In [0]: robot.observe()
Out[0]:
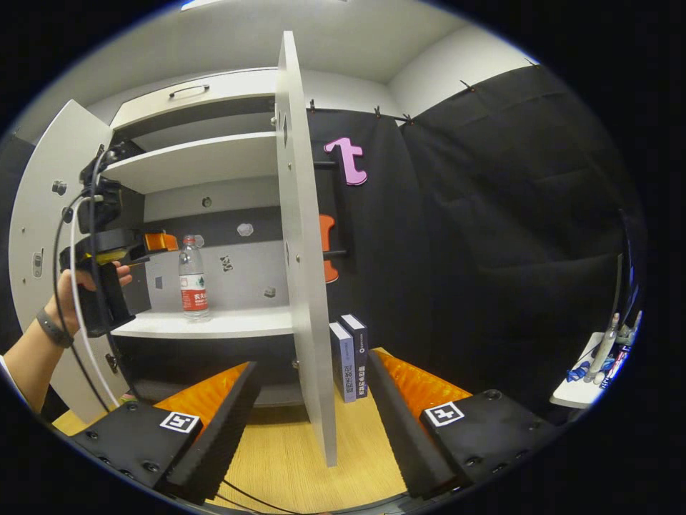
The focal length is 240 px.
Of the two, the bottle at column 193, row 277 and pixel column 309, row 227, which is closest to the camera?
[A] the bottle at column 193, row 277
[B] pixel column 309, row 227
[B]
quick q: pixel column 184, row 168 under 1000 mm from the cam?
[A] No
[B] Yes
[B]
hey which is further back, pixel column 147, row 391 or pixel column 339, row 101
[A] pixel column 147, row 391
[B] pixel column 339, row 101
[B]
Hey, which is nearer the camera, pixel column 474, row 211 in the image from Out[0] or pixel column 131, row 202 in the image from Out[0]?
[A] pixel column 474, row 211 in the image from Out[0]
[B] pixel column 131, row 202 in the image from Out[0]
[B]
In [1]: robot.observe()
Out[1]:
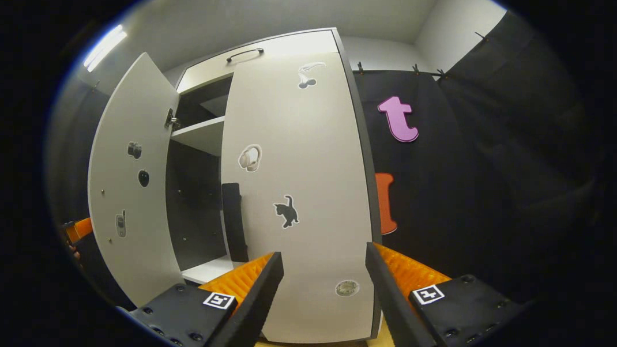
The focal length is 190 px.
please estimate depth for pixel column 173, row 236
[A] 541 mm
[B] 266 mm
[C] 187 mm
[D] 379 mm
[D]
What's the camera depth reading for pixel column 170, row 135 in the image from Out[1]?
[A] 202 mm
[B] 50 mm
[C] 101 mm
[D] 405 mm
[D]
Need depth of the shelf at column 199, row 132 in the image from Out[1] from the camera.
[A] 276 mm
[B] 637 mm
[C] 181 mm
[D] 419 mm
[D]
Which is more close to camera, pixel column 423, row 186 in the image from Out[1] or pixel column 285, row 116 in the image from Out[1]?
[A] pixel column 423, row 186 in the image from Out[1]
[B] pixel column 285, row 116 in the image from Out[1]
[B]
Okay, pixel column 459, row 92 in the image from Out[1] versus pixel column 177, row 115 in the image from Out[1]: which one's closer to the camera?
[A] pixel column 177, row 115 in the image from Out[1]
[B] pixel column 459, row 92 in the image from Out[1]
[A]
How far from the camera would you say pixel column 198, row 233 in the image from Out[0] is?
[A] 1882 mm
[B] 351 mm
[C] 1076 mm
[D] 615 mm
[D]
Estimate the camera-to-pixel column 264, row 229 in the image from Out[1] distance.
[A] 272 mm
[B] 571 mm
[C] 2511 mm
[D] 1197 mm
[A]
